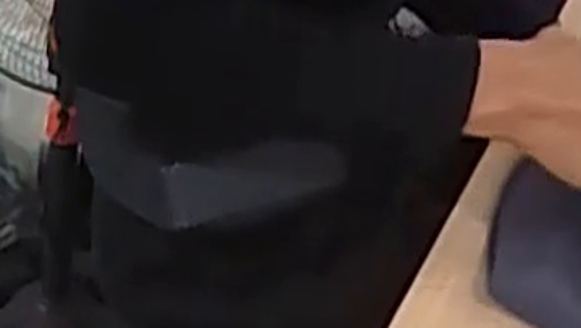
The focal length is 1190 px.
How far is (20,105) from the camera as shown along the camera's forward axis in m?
1.734

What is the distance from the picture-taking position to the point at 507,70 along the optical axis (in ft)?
2.374

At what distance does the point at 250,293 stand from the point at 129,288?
0.100 metres

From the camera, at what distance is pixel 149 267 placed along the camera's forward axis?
92.5 centimetres

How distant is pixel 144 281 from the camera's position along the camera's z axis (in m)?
0.928

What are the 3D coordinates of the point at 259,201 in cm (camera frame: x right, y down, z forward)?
(-2.2, 2.6, 83.4)

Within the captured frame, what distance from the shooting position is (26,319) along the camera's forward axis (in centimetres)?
167.1

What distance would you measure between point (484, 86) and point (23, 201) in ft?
3.849

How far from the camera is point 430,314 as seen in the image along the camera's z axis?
2.460 ft

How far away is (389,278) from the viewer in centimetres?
84.2

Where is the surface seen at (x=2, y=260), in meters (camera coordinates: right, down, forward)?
(-0.425, 0.143, 1.722)

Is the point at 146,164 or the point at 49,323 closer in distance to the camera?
the point at 146,164

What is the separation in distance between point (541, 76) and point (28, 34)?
29.72 inches

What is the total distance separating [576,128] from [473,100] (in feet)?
0.206

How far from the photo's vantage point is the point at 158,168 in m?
0.787

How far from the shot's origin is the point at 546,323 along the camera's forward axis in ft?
2.499

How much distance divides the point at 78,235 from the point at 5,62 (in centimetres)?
44.5

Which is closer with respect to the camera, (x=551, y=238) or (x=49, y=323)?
(x=551, y=238)

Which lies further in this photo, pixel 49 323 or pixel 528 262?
pixel 49 323

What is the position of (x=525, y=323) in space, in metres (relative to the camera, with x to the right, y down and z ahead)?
(0.148, 0.101, 0.764)

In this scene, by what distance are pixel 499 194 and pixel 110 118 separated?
25.6 cm
